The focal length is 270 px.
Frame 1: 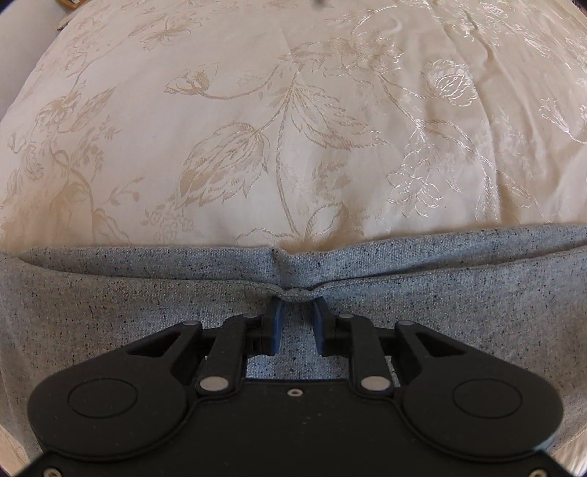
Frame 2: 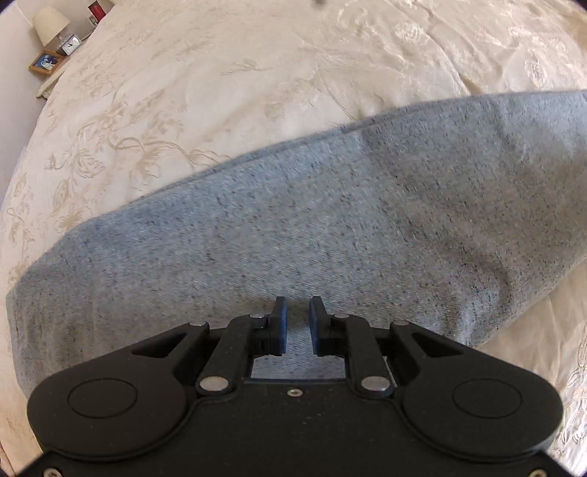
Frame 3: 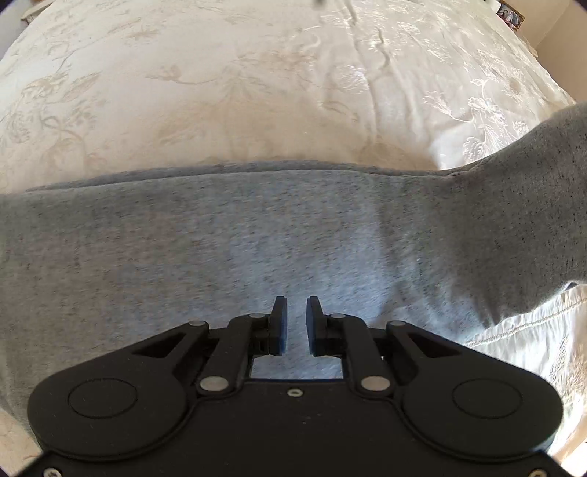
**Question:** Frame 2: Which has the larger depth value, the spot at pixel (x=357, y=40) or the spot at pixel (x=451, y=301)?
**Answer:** Farther: the spot at pixel (x=357, y=40)

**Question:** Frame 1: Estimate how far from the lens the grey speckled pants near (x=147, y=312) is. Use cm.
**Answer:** I'd estimate 13.5 cm.

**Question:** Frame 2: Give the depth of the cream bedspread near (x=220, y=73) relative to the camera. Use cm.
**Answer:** The depth is 26.8 cm.

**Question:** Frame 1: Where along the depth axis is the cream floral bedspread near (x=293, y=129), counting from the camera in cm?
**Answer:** Somewhere near 16.1 cm.

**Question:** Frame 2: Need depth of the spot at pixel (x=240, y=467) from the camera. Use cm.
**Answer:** The spot at pixel (x=240, y=467) sits about 3.5 cm away.

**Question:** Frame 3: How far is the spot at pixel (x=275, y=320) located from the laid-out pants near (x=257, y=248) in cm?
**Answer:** I'd say 8.8 cm.

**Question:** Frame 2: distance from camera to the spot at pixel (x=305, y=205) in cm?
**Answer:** Roughly 18.3 cm from the viewpoint.

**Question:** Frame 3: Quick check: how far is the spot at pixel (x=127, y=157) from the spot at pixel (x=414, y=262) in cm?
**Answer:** roughly 26.7 cm

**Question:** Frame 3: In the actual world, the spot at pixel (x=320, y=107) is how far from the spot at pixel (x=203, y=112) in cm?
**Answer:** Somewhere around 11.7 cm.

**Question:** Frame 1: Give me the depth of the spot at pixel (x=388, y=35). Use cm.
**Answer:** Approximately 18.5 cm.

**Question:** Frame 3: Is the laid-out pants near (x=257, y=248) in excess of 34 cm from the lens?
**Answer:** no

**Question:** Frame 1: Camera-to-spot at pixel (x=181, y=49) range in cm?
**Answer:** Roughly 20.3 cm.

